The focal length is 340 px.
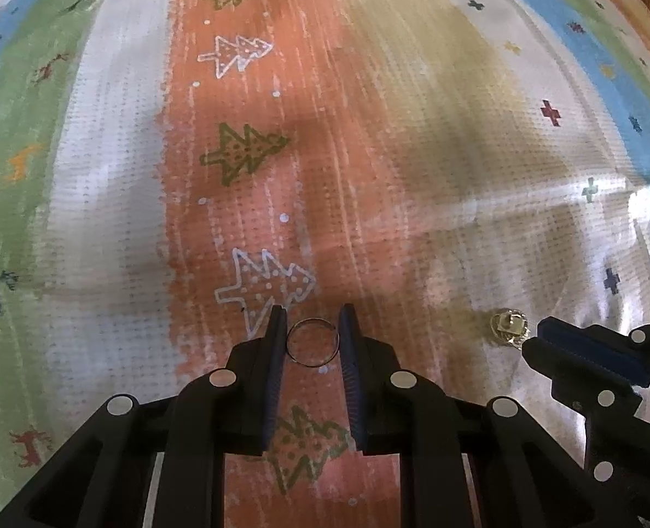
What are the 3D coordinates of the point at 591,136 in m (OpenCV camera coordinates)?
(0.190, -0.084, 0.169)

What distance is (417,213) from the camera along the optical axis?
148mm

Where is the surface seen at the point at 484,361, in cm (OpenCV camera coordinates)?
(7.3, 4.6, 13.7)

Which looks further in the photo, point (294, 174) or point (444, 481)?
point (294, 174)

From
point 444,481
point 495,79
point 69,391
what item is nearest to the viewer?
point 444,481

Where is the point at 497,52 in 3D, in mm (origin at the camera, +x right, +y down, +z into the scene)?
(123, -143, 178)

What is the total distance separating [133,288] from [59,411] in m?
0.074

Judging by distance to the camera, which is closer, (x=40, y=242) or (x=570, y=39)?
(x=40, y=242)

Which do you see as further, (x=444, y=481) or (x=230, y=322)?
(x=230, y=322)

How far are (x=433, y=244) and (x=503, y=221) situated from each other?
42mm

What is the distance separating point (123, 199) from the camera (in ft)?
0.448

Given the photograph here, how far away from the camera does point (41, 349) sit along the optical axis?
11.3 centimetres

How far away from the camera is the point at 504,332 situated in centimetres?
14.1

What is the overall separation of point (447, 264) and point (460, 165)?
0.051 metres

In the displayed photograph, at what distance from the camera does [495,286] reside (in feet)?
0.475

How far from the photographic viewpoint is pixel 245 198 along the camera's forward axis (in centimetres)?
14.4

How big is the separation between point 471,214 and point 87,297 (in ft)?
0.601

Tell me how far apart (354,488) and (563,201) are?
0.181 metres

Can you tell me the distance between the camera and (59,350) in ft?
0.377

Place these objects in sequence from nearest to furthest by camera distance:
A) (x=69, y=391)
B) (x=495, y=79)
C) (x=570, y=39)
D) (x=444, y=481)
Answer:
(x=444, y=481) < (x=69, y=391) < (x=495, y=79) < (x=570, y=39)

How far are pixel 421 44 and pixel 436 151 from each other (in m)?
0.085

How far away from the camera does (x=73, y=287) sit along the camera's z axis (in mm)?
123

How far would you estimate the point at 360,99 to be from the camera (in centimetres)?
16.0
